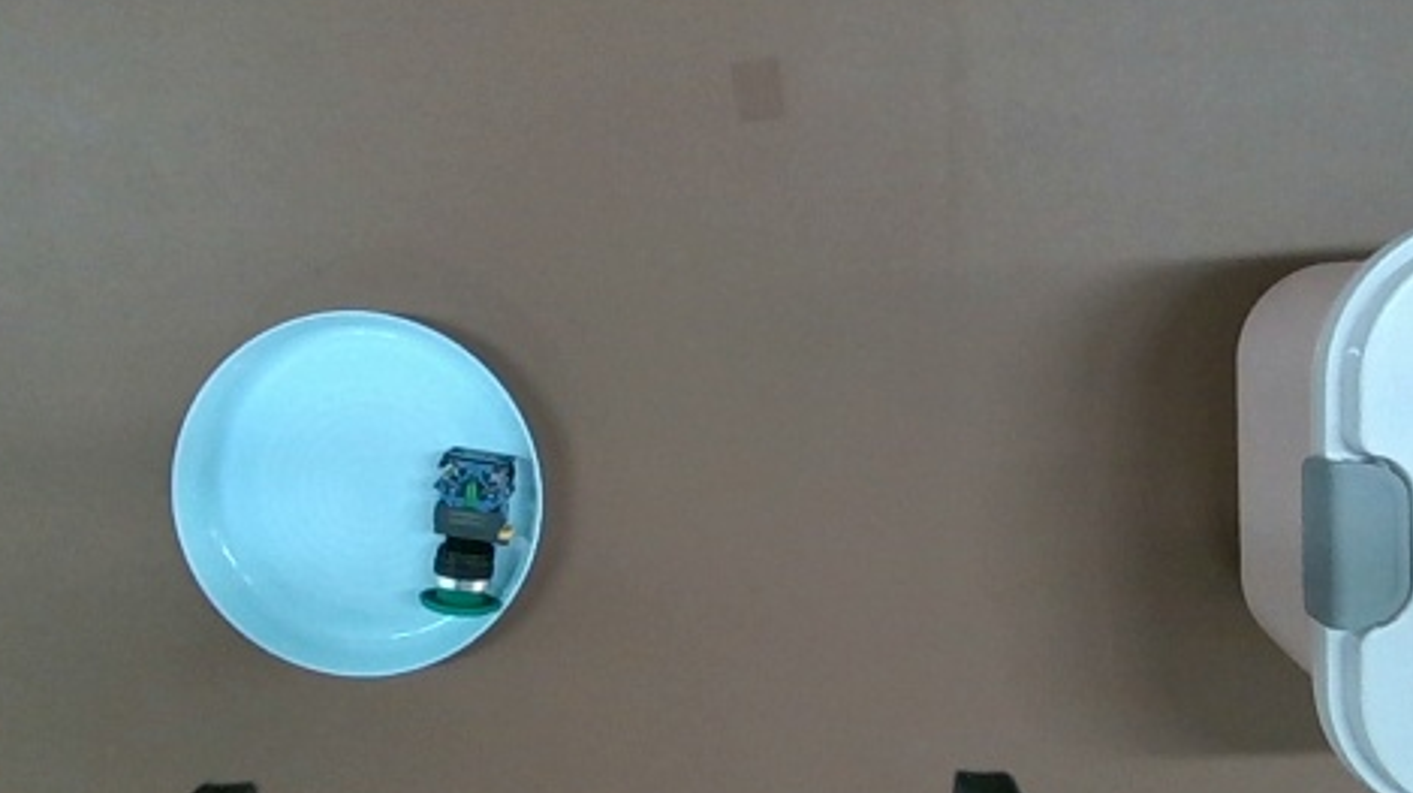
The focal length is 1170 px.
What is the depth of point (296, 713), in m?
0.608
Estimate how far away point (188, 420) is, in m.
0.571
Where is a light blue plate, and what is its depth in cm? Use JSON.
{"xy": [320, 432], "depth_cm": 58.8}
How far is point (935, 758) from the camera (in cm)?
60.2
